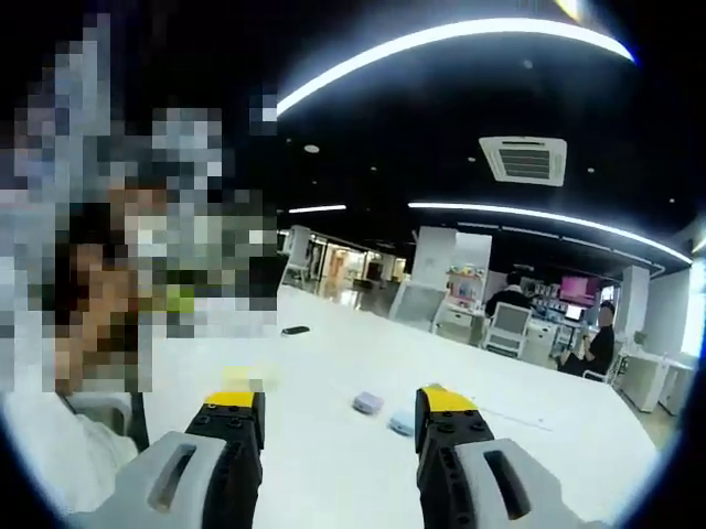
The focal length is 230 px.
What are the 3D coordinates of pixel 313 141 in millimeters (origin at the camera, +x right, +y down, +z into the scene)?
(-417, -1925, 2842)

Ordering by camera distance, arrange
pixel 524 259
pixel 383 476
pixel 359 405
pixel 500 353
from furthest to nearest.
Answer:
pixel 524 259 > pixel 500 353 > pixel 359 405 > pixel 383 476

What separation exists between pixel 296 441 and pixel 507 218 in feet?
16.706

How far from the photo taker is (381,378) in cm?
53.9

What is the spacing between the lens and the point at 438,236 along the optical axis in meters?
5.322

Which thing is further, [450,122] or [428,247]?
[428,247]

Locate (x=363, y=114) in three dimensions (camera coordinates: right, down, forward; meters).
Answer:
(0.216, -1.804, 2.079)

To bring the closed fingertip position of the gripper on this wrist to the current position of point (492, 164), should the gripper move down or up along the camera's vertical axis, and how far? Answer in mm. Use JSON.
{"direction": "up", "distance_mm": 1328}

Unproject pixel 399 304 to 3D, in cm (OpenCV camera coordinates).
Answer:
(39.7, 18.3, 161.3)

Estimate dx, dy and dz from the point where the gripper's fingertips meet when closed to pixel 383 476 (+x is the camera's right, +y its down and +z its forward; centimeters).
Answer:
(4.0, 20.2, 9.2)

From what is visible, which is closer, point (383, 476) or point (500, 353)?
point (383, 476)

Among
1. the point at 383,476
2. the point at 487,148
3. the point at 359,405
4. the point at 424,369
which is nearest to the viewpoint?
the point at 383,476

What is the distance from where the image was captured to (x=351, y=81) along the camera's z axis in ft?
5.241

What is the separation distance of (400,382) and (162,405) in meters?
0.514

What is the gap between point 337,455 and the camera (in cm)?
25.4

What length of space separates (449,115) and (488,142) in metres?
0.461

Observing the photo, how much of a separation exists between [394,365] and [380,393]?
0.647ft

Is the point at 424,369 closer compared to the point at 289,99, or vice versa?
the point at 424,369

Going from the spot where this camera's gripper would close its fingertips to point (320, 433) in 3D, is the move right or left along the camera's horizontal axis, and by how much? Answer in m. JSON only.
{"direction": "left", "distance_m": 0.047}

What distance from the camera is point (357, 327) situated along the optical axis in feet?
3.309

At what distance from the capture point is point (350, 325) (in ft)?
3.389

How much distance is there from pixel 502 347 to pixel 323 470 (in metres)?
2.707

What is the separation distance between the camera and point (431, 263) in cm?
532.3

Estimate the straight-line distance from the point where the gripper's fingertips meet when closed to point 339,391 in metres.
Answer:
0.365

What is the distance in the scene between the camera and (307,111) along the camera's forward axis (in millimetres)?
2196

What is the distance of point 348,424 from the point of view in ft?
1.099

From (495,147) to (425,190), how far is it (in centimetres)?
194.6
